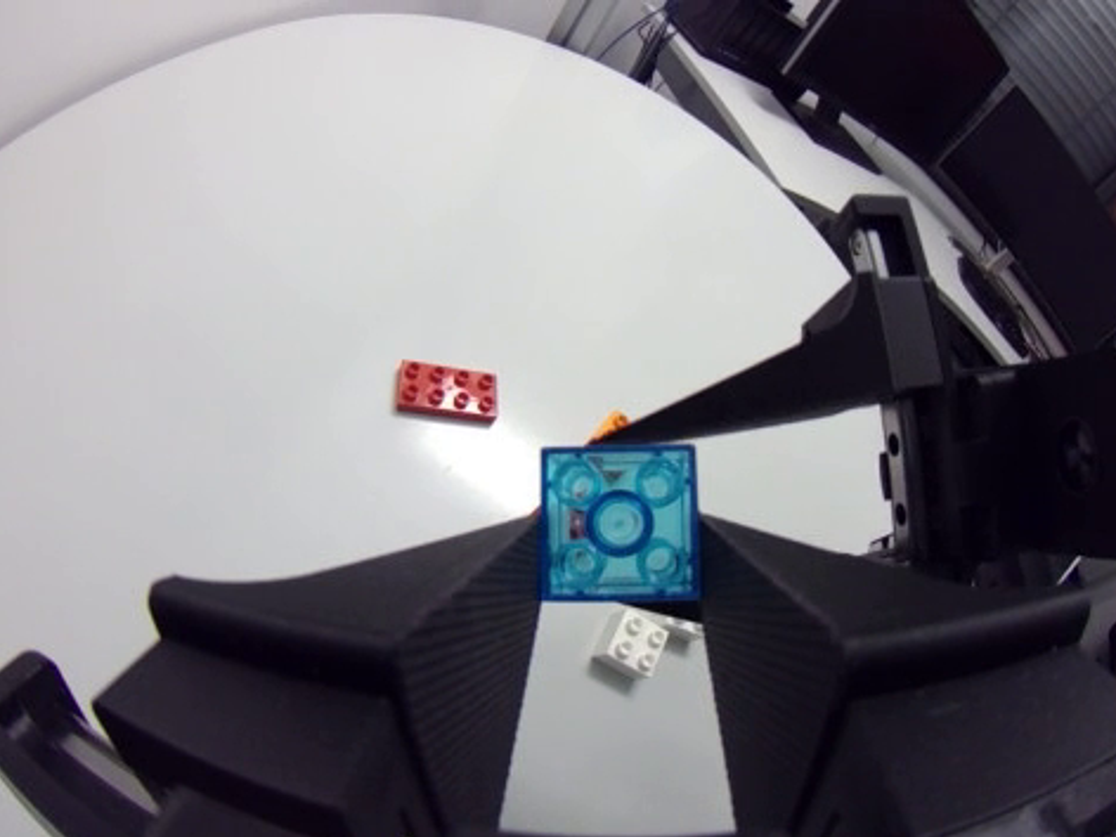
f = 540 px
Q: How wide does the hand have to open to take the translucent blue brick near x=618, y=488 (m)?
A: About 0.030 m
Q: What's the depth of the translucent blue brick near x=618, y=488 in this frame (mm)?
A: About 103 mm
